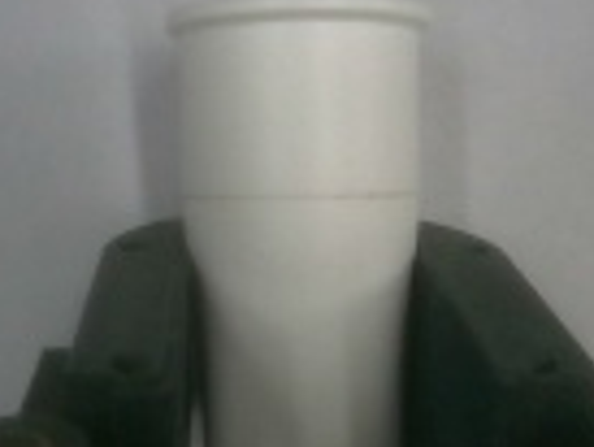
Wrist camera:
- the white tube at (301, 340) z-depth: 3.1 inches
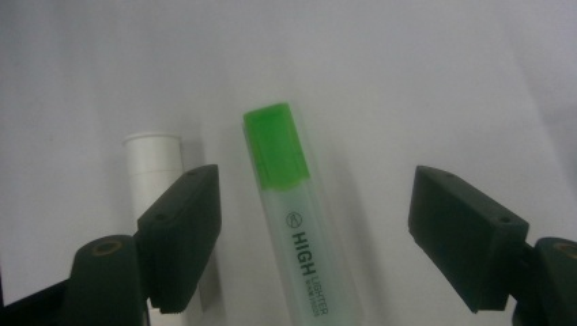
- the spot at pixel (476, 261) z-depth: 2.7 inches
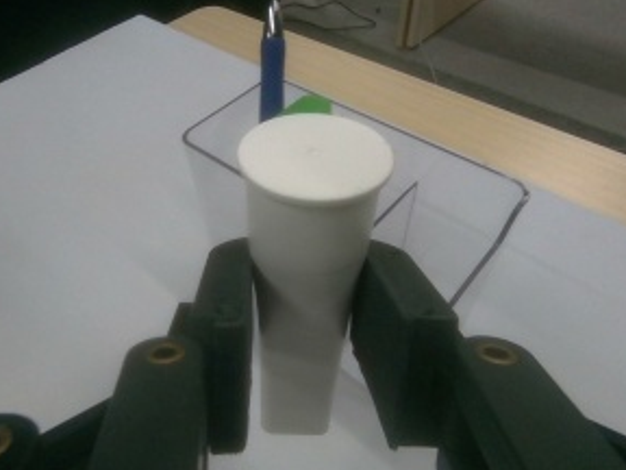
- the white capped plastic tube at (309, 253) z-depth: 2.9 inches
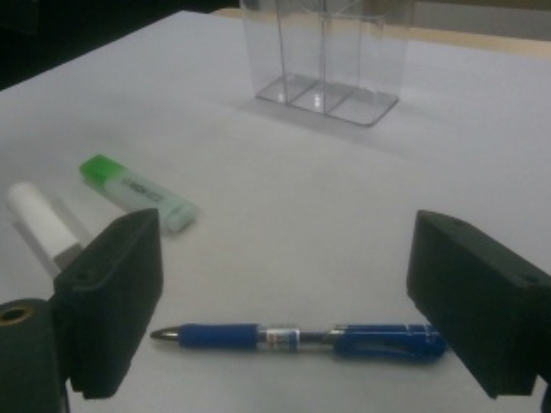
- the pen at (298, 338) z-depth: 6.9 inches
